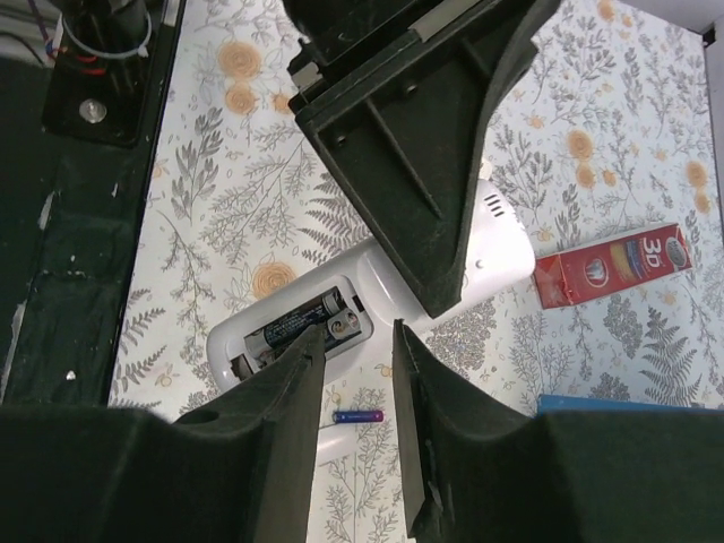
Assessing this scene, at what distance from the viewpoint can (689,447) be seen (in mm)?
32

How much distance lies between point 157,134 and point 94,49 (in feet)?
0.26

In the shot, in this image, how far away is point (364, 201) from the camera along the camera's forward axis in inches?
6.27

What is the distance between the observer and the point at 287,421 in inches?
2.98

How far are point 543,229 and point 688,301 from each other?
9.09 inches

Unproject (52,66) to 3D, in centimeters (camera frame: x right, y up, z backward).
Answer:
(-25.5, 17.3, -36.2)

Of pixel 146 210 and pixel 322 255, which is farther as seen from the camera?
pixel 322 255

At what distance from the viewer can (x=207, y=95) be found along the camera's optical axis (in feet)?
1.31

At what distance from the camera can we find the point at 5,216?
33.2 cm

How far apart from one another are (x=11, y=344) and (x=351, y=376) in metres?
0.26

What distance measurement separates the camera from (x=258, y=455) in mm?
56

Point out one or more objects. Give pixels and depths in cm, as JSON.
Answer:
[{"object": "black base rail", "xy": [68, 170], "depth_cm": 35.3}, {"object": "white remote control", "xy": [498, 255], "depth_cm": 16.6}, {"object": "loose blue-purple battery", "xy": [359, 417], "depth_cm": 38.5}]

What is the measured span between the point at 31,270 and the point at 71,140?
0.11 metres

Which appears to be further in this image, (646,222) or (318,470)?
(646,222)

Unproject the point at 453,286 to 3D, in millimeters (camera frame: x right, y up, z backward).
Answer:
(33, -4, -160)

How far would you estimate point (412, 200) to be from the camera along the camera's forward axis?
0.16 m

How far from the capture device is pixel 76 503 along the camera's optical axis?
0.098ft

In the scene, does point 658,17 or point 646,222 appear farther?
point 658,17
